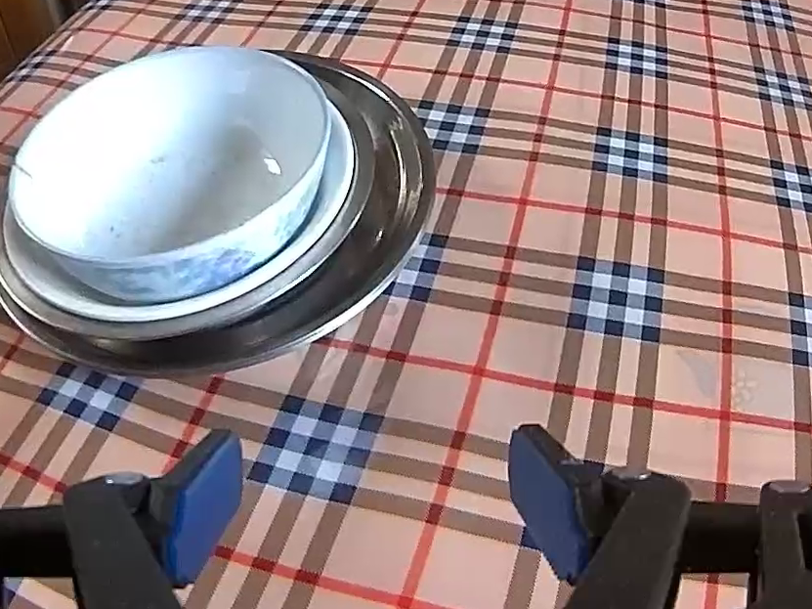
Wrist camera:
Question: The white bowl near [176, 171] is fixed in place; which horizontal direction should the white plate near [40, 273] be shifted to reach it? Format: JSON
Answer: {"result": "right"}

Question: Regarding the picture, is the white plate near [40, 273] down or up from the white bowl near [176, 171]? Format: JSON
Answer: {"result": "down"}

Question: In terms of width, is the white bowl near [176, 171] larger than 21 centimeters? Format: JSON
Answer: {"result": false}

